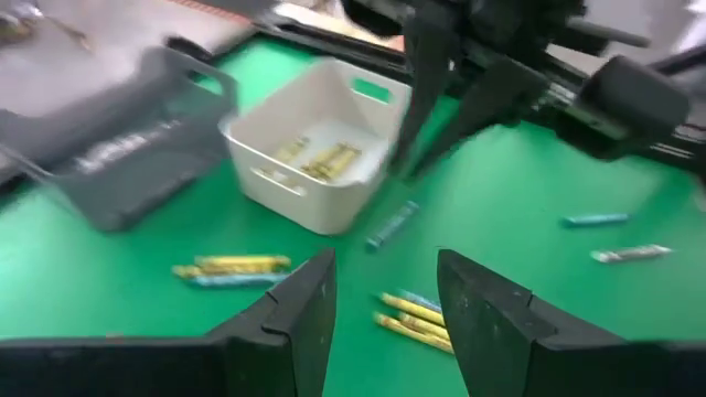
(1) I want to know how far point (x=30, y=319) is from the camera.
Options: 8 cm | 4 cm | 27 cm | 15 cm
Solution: 27 cm
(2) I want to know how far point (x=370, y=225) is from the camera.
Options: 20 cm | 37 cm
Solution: 37 cm
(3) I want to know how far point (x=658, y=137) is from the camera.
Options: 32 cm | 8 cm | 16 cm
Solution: 16 cm
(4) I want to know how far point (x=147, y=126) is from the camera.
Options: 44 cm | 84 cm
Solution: 44 cm
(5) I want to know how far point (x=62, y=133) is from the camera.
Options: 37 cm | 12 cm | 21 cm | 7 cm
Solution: 37 cm
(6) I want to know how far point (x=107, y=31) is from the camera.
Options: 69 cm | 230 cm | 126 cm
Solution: 230 cm
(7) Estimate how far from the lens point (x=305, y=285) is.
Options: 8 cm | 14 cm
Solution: 8 cm
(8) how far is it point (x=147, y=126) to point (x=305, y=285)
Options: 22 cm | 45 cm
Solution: 45 cm
